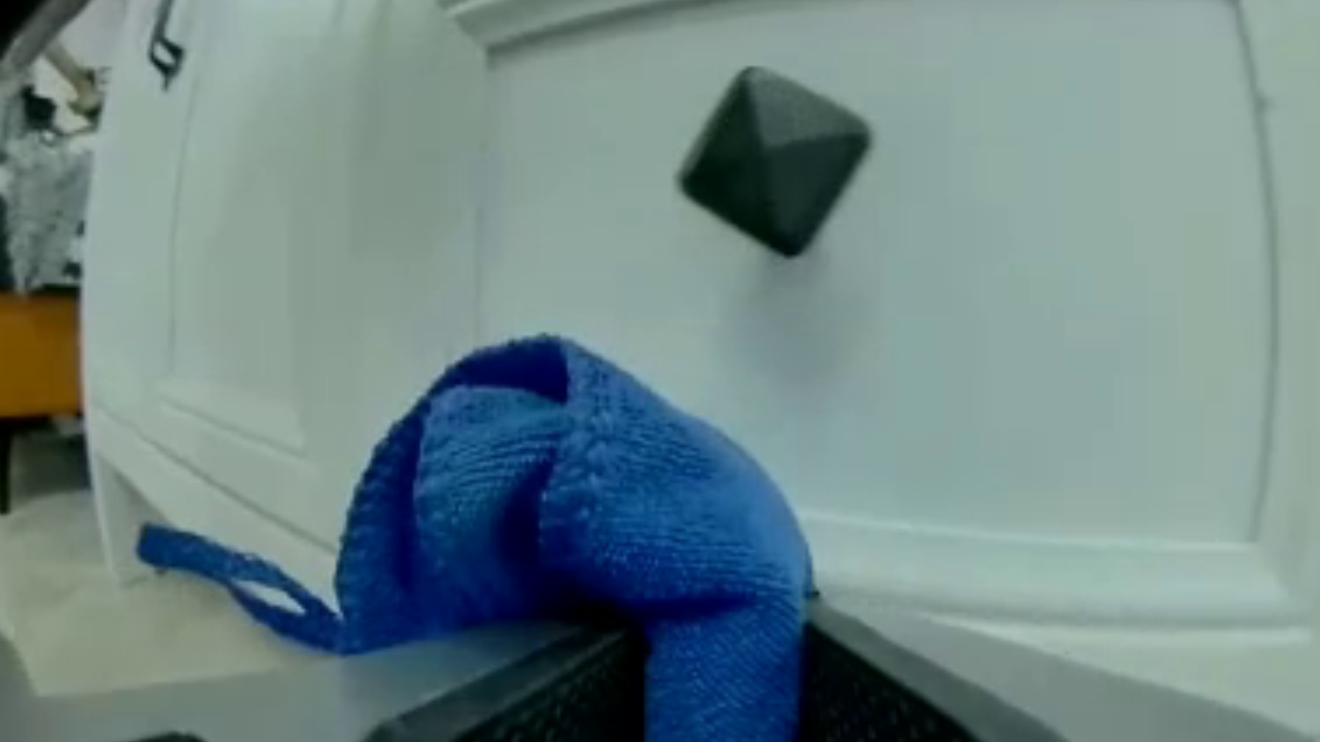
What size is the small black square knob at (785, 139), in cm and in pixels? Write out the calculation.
Actual span ≈ 3.0 cm
Opposite edges: (733, 227), (814, 92)
Span in pixels = √((814 - 733)² + (227 - 92)²) = 157 px
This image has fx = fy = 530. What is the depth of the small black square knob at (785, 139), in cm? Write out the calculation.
Depth = focal length · actual span / span in pixels = 530 · 3.0 / 157 = 10.1 cm
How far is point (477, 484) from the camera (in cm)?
7.6
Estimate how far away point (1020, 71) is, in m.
0.10
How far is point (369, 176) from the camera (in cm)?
15.6
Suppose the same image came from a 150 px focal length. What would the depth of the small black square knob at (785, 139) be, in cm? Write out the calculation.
Depth = focal length · actual span / span in pixels = 150 · 3.0 / 157 = 2.9 cm
